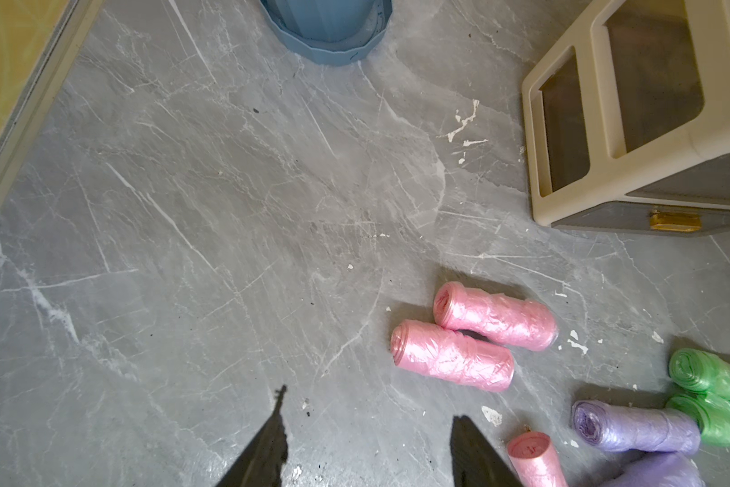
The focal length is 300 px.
Prompt: Which way in the image would the pink roll at (x=513, y=321) need to slide to cover the green roll at (x=699, y=370), left or right?
[1] left [2] right
Response: 2

Prompt: If the green roll at (x=699, y=370) is tapped gently on its right side as the camera sees it, so it shifts a bit, are the pink roll at (x=513, y=321) and the green roll at (x=699, y=370) further apart or closer together afterwards?
[1] closer together [2] further apart
Response: 1

Prompt: Sweeping sideways from the photo's centre, which direction gets you to the lilac roll at (x=615, y=428) before you hit the edge, left or right?
[1] left [2] right
Response: 2

